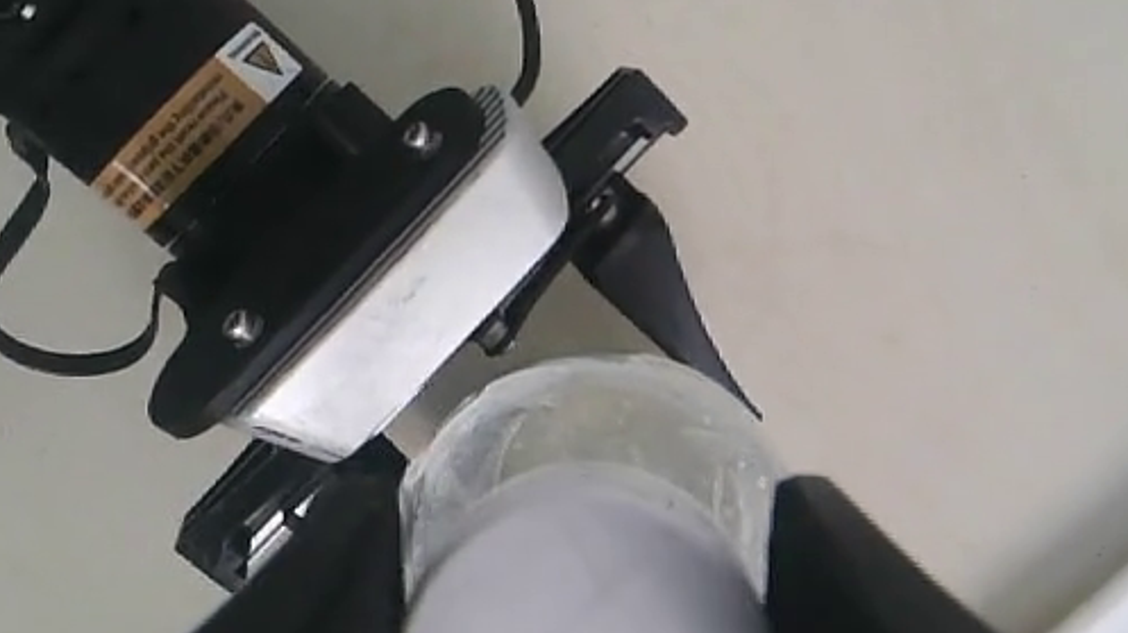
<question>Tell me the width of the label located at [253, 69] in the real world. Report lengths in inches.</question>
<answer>About 0.6in across.</answer>
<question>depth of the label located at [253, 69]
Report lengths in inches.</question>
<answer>9.9in from the camera.</answer>
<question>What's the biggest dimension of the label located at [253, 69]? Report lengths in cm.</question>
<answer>It's 5.2cm long.</answer>
